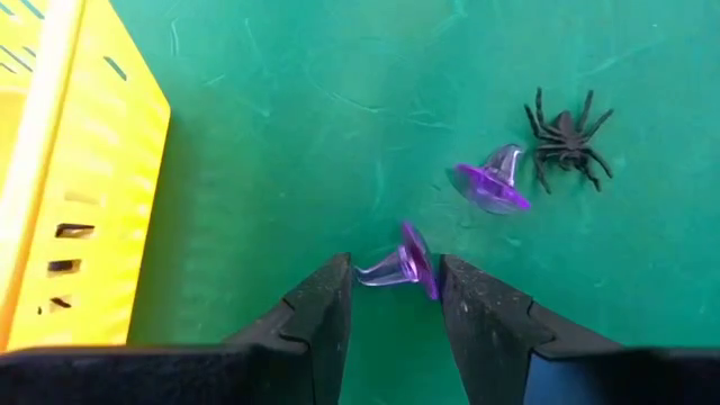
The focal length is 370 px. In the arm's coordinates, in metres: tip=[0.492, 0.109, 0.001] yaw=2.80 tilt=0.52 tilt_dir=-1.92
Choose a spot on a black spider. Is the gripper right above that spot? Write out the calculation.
Black spider: at (564, 147)
Where the gripper would land: (396, 269)
Gap right in the image ≈ 0.055 m
Gap up in the image ≈ 0.037 m
Image right, in the arm's axes = (cos(yaw), sin(yaw)) = (cos(2.80), sin(2.80)) = (-0.942, 0.335)
Image up, in the arm's axes = (-sin(yaw), cos(yaw)) = (-0.335, -0.942)
Move = gap right × image right + gap up × image up = 0.055 × (-0.942, 0.335) + 0.037 × (-0.335, -0.942) = (-0.064, -0.016) m
Goal = tip + move = (0.492, 0.109) + (-0.064, -0.016) = (0.428, 0.093) m
Length of the move = √((-0.064)² + (-0.016)²) = 0.066 m
Lined up (within 0.02 m)? 0.066 ≥ 0.02, so no
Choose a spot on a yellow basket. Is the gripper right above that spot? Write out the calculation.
Yellow basket: at (83, 105)
Where the gripper would land: (396, 269)
Gap right in the image ≈ -0.062 m
Gap up in the image ≈ 0.029 m
Image right, in the arm's axes = (cos(yaw), sin(yaw)) = (cos(2.80), sin(2.80)) = (-0.942, 0.335)
Image up, in the arm's axes = (-sin(yaw), cos(yaw)) = (-0.335, -0.942)
Move = gap right × image right + gap up × image up = -0.062 × (-0.942, 0.335) + 0.029 × (-0.335, -0.942) = (0.049, -0.048) m
Goal = tip + move = (0.492, 0.109) + (0.049, -0.048) = (0.541, 0.061) m
Length of the move = √(0.049² + (-0.048)²) = 0.069 m
Lined up (within 0.02 m)? 0.069 ≥ 0.02, so no
